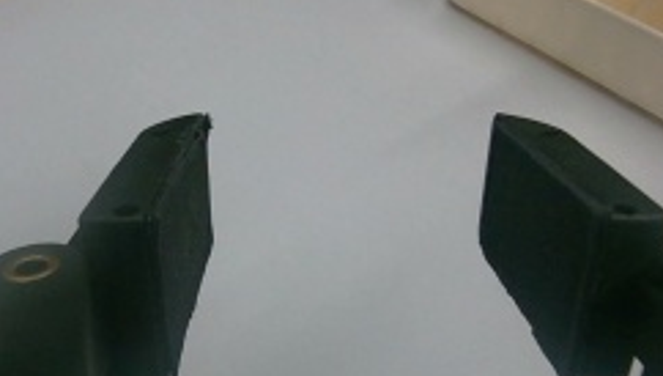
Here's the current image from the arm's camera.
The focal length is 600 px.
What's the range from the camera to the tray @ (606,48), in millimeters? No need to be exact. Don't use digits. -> Three hundred forty millimetres
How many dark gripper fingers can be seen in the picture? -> There are two dark gripper fingers.
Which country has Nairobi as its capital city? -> Nairobi is the capital of Kenya.
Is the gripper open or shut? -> It is open.
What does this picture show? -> A dark two-fingered gripper is held over a plain, pale surface, with the corner of a cream-coloured tray or box at the top right.
